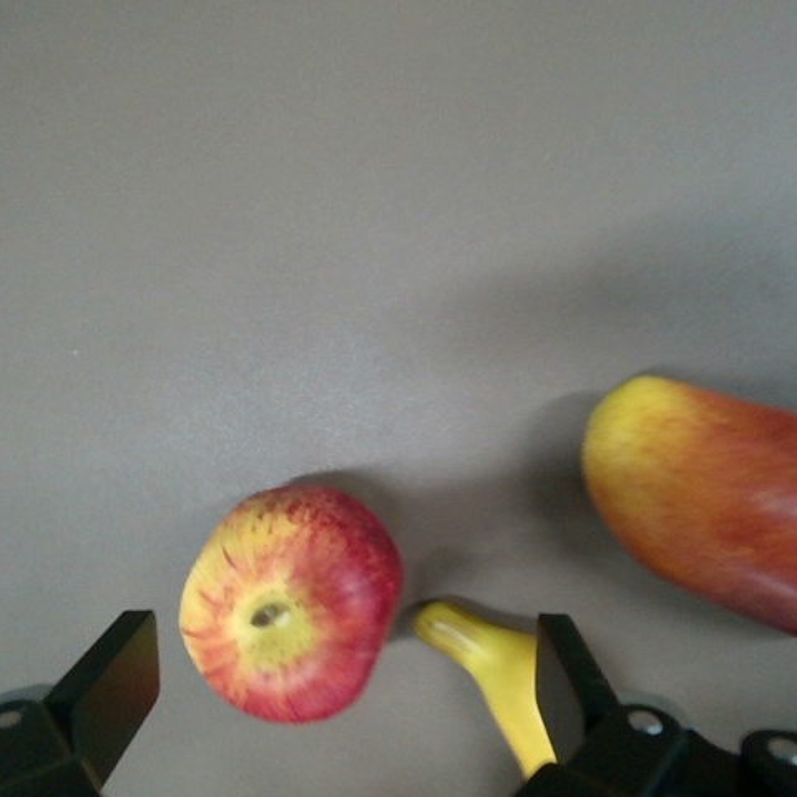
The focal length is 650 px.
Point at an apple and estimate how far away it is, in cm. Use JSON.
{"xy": [293, 600], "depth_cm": 19.1}
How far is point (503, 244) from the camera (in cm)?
23.7
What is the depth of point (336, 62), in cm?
24.3
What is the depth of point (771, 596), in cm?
17.9
